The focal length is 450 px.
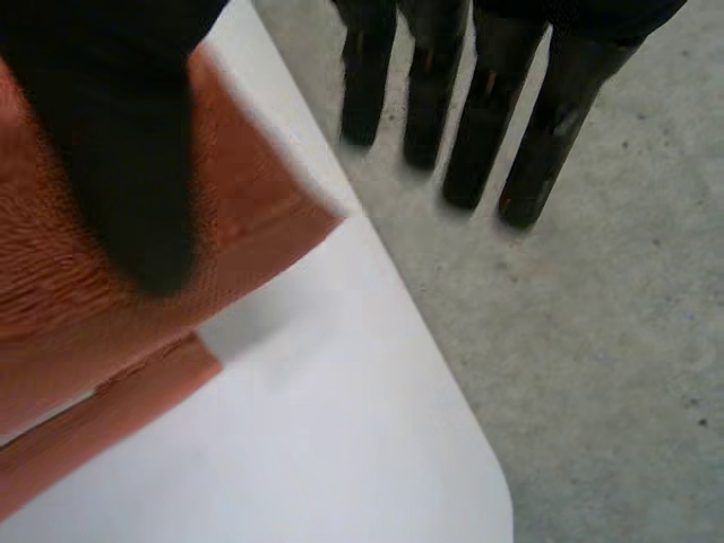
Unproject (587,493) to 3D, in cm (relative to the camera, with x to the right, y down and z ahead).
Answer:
(26.0, 25.6, 50.0)

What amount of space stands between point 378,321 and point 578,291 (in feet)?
0.726

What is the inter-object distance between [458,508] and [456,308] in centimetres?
20.6

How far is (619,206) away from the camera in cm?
43.7

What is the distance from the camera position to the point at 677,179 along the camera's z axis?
418 millimetres

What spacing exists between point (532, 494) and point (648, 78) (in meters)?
0.462

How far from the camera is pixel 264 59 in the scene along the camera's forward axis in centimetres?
46.4

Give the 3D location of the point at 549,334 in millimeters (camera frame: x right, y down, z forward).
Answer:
(207, 72, 480)

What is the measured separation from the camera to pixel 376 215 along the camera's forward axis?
513mm

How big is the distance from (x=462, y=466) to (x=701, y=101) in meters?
0.403

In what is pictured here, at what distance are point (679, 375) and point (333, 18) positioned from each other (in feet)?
1.720

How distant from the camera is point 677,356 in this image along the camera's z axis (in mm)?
445

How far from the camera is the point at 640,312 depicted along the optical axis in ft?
1.470

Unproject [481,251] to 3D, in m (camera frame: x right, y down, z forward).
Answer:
(0.134, -0.018, 0.486)

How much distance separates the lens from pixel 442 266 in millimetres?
502

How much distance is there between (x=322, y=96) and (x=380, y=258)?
19.8 centimetres

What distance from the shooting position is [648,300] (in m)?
0.444

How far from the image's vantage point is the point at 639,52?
40.9 centimetres

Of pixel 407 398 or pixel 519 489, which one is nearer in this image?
pixel 407 398
